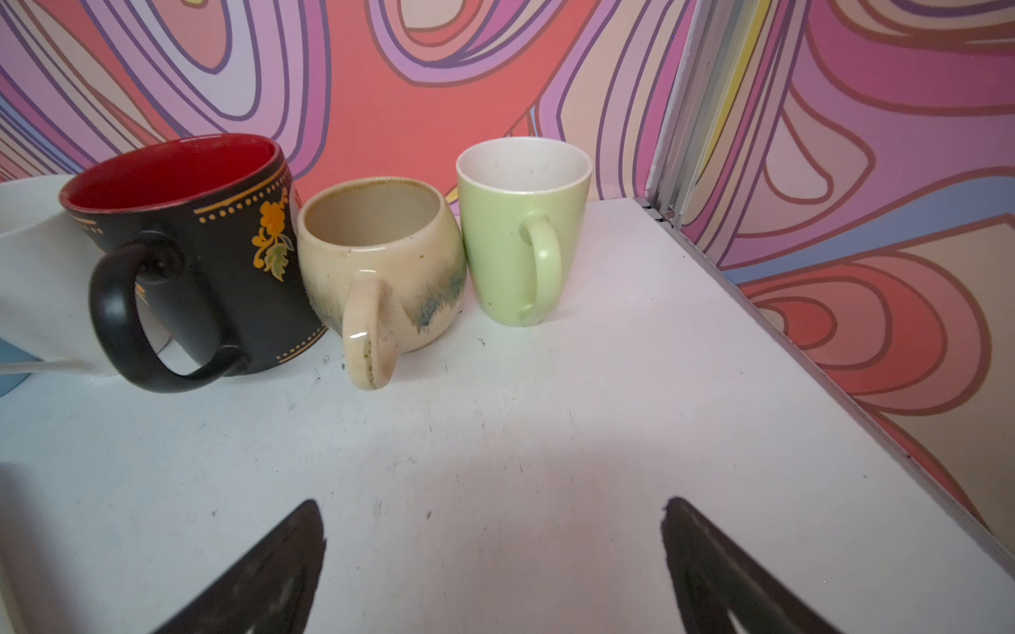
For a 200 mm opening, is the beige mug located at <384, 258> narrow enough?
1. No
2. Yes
2.
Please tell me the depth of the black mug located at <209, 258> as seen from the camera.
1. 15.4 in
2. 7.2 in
2.
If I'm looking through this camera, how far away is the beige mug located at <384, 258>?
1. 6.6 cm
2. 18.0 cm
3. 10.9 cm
2.
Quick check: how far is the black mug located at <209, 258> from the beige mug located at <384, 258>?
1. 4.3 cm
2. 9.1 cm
2.
